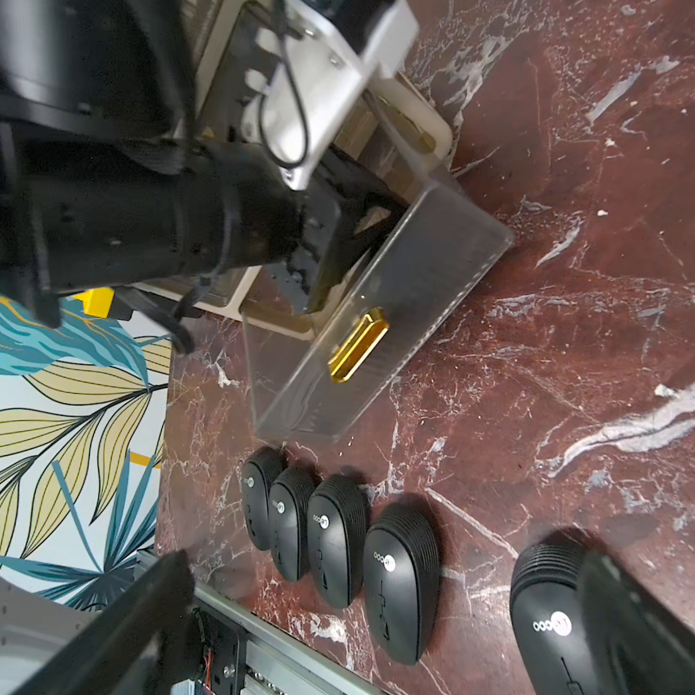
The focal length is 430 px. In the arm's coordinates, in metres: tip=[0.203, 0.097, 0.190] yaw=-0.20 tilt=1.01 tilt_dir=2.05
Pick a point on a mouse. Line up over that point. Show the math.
Mouse: at (401, 562)
Where the gripper would land: (634, 504)
Gap right in the image ≈ -0.142 m
Gap up in the image ≈ -0.044 m
Image right, in the arm's axes = (cos(yaw), sin(yaw)) = (cos(-0.20), sin(-0.20)) = (0.980, -0.199)
Image up, in the arm's axes = (-sin(yaw), cos(yaw)) = (0.199, 0.980)
Move = gap right * image right + gap up * image up = -0.142 * (0.980, -0.199) + (-0.044) * (0.199, 0.980) = (-0.148, -0.015) m
Target = tip + move = (0.203, 0.097) + (-0.148, -0.015) = (0.055, 0.082) m
Length of the move = sqrt((-0.148)^2 + (-0.015)^2) = 0.149 m
Lined up before moving (within 0.02 m)? 0.149 >= 0.02, so no
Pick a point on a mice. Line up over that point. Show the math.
Mice: at (338, 501)
Where the gripper would land: (634, 504)
Gap right in the image ≈ -0.215 m
Gap up in the image ≈ -0.014 m
Image right, in the arm's axes = (cos(yaw), sin(yaw)) = (cos(-0.20), sin(-0.20)) = (0.980, -0.199)
Image up, in the arm's axes = (-sin(yaw), cos(yaw)) = (0.199, 0.980)
Move = gap right * image right + gap up * image up = -0.215 * (0.980, -0.199) + (-0.014) * (0.199, 0.980) = (-0.213, 0.029) m
Target = tip + move = (0.203, 0.097) + (-0.213, 0.029) = (-0.010, 0.126) m
Length of the move = sqrt((-0.213)^2 + 0.029^2) = 0.215 m
Lined up before moving (within 0.02 m)? 0.215 >= 0.02, so no
